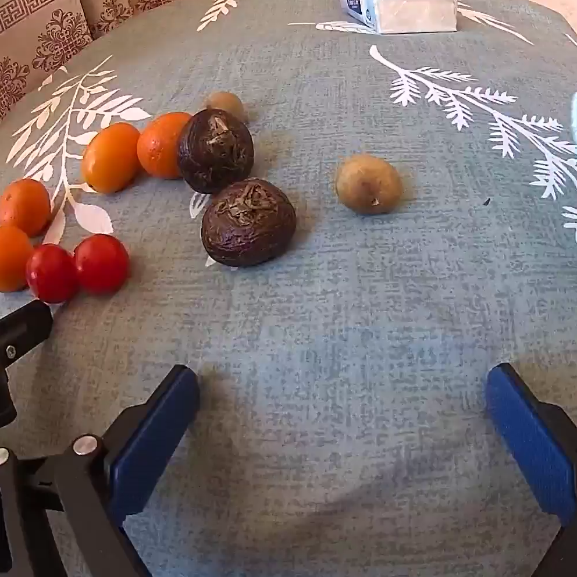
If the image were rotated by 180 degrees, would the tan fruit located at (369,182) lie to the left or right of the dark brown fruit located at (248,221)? left
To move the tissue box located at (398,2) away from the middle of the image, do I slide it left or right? right
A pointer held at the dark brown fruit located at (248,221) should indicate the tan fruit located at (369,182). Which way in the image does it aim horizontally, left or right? right
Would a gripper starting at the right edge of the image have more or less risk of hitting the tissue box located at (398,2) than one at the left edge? more
